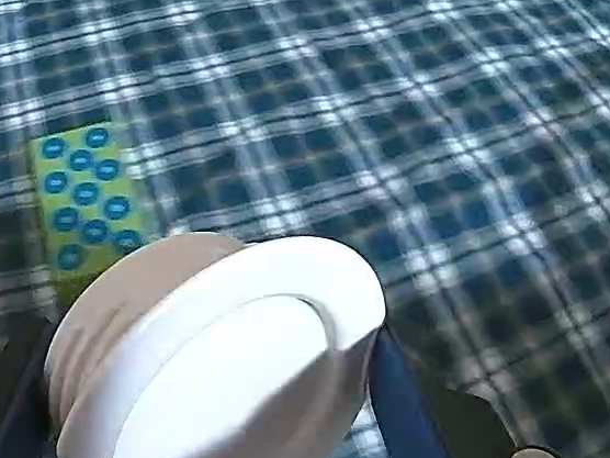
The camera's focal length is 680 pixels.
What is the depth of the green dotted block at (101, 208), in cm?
21.8
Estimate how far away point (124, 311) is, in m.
0.092
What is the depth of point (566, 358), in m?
0.185
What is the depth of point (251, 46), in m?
0.285
